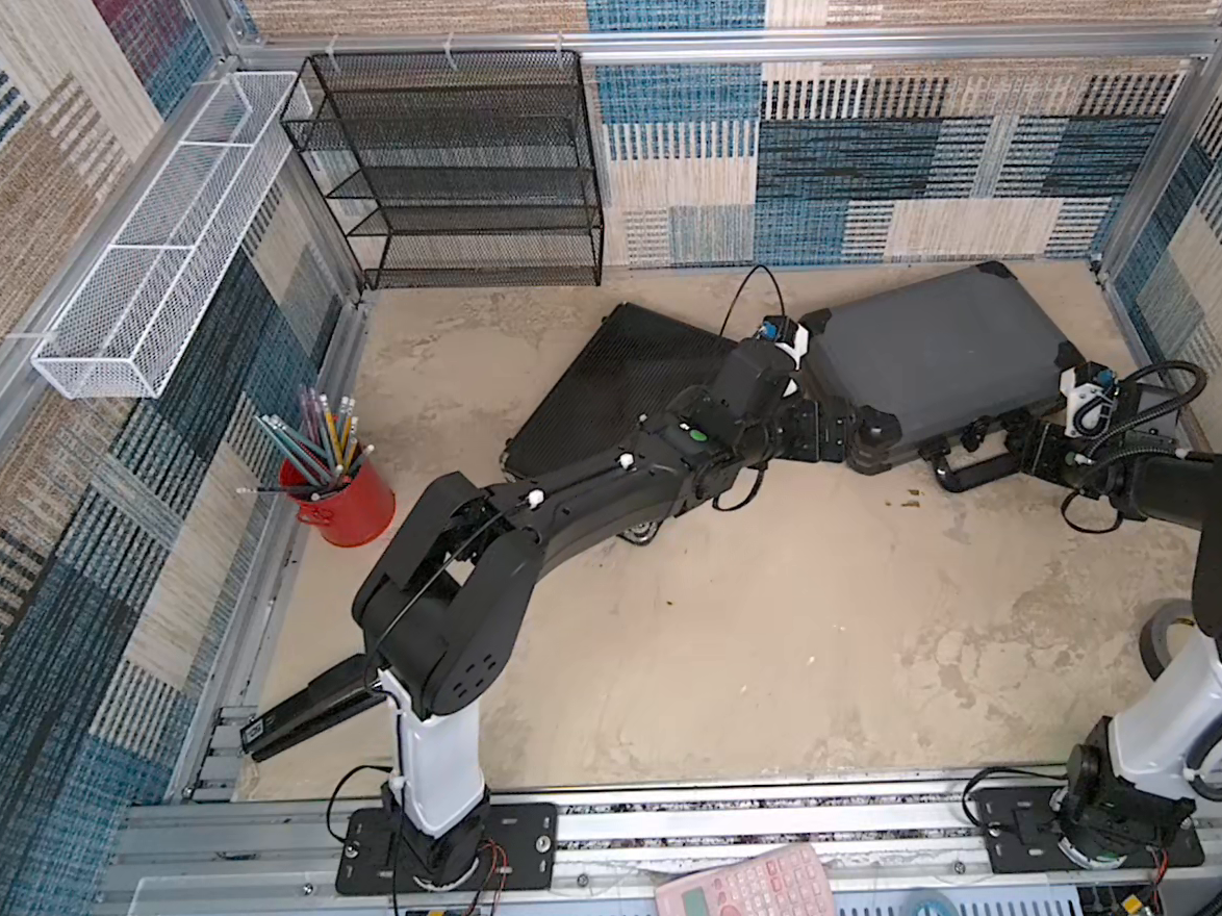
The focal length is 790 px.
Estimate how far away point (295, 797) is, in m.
0.79
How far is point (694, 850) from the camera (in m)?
0.76
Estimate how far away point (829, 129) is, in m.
1.09
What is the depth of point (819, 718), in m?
0.83
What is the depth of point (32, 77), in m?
0.67
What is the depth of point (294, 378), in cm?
110.7
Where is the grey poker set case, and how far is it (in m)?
(946, 357), 0.992 m
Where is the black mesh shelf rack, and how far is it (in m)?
(432, 169), 1.113 m
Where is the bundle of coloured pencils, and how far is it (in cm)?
(336, 454), 90.4 cm
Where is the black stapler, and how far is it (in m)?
(309, 712), 0.797 m
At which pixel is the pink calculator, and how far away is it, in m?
(780, 900), 0.710 m
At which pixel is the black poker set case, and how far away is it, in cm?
(600, 388), 105.0 cm
